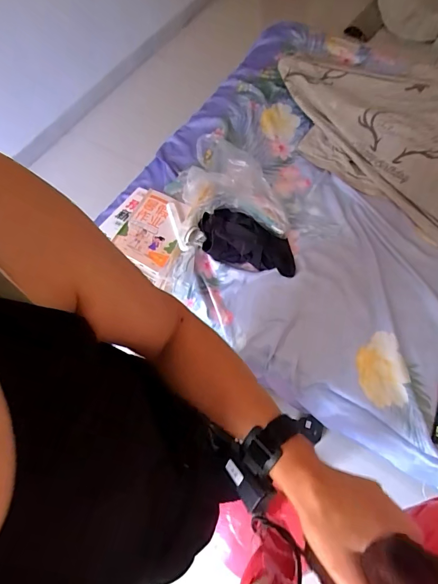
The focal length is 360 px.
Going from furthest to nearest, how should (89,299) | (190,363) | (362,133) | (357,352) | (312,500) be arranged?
(362,133), (357,352), (190,363), (312,500), (89,299)

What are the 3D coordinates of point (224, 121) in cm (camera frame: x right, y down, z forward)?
(2.3, -71.7, 149.3)

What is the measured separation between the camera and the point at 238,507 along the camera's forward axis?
1.289 m

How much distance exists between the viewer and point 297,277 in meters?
1.218

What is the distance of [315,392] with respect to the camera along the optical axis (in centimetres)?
103.5

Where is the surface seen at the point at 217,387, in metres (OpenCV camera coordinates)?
(-0.001, 0.099, 0.380)

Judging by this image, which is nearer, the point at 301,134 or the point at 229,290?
the point at 229,290

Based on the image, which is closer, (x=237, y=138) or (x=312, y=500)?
(x=312, y=500)

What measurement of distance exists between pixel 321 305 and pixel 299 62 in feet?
3.137

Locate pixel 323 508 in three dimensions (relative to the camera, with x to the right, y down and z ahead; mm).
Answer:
(93, 192, 324)

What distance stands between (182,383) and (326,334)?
0.819 meters

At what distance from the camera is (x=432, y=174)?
1.158 meters

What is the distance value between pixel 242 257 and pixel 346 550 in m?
0.993

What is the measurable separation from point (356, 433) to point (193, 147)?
3.789ft

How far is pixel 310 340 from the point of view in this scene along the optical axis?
1117mm

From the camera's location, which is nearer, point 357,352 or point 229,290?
point 357,352

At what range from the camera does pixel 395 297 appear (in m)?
1.103

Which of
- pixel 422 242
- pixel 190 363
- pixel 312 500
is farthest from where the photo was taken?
pixel 422 242

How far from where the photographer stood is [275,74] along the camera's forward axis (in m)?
1.614

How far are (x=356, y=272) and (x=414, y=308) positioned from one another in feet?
0.692

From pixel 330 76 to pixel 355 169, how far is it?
1.315 feet

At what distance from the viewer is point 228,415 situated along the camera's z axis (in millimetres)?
378

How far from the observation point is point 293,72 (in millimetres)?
1390
